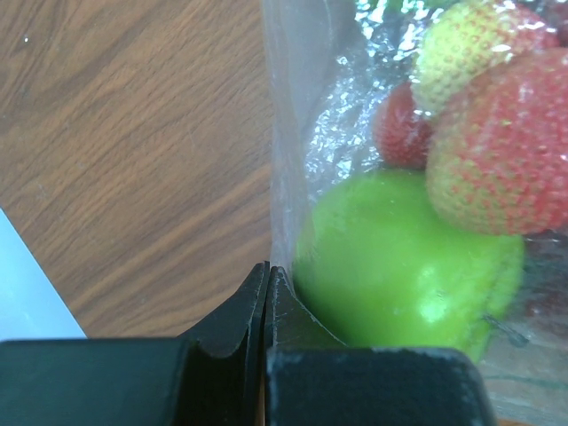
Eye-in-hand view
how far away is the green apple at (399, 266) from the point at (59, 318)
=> About 0.26 m apart.
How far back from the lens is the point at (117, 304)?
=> The depth is 0.23 m.
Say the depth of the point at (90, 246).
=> Its depth is about 0.23 m.
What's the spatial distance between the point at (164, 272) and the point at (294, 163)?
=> Around 0.11 m, point to point.
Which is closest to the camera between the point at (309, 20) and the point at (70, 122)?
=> The point at (309, 20) is closer to the camera.
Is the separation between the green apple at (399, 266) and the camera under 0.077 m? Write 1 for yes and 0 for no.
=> 0
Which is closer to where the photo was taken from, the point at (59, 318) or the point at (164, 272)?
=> The closer one is the point at (164, 272).
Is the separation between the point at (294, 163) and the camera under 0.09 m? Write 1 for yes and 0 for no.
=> 0
